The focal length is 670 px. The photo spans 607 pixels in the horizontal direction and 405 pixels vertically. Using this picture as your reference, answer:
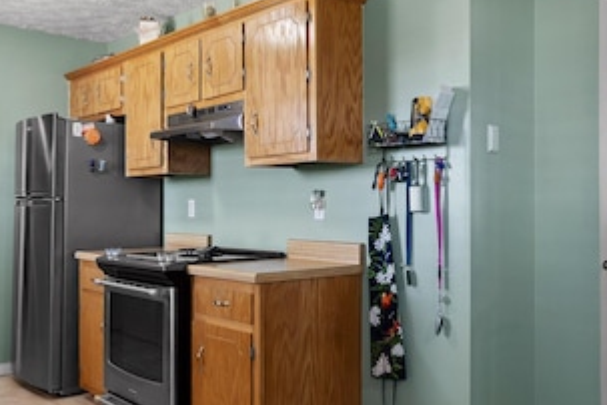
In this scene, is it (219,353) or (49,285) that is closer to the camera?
(219,353)

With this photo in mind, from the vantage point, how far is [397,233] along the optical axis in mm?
2972

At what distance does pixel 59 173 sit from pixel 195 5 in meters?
1.35

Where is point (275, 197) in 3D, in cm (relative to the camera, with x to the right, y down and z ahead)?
(-15, -3, 364)

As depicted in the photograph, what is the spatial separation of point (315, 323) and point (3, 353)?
9.35 ft

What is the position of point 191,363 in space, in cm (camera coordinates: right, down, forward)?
(-51, 74, 309)

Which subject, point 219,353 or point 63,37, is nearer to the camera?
point 219,353

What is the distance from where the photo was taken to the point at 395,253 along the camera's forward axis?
2973 mm

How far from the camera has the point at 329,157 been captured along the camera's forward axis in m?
2.95

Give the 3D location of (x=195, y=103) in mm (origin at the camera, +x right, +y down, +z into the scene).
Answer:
(-583, -538, 3673)

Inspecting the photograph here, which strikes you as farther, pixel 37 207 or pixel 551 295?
pixel 37 207

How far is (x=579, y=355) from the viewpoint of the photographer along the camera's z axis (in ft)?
9.41

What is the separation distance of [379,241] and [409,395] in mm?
692

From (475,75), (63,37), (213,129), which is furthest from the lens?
(63,37)

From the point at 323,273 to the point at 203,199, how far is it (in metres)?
1.55

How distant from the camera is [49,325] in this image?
4.19 meters

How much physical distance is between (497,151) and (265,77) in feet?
3.68

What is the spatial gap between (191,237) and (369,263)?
1.64 m

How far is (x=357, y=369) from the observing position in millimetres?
3074

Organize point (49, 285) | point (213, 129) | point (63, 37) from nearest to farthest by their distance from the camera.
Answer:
point (213, 129)
point (49, 285)
point (63, 37)

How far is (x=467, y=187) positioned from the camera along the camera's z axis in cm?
270

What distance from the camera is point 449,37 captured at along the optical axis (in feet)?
9.11

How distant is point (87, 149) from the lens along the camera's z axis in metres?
4.27
